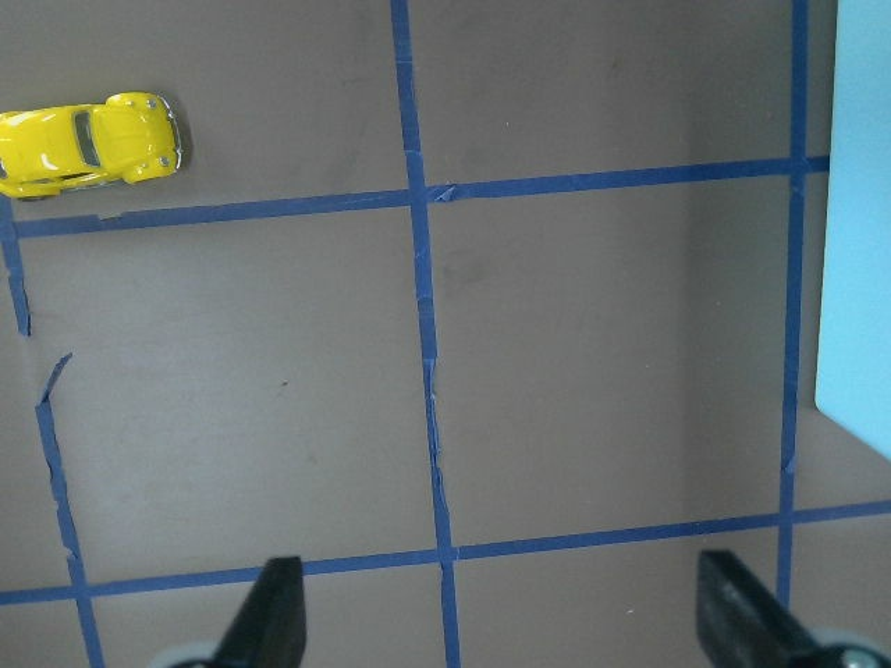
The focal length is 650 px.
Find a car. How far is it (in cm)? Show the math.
Pixel: (75, 146)
Endpoints: (80, 105), (93, 185)
Apparent span = √((93 - 80)² + (185 - 105)²) = 81 px
True span ≈ 4.2 cm
Distance from the camera = focal length × true span / apparent span = 650 × 4.2 / 81 = 33.7 cm
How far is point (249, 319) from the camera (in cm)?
40.6
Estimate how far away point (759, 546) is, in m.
0.460
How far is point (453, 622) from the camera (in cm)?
46.0
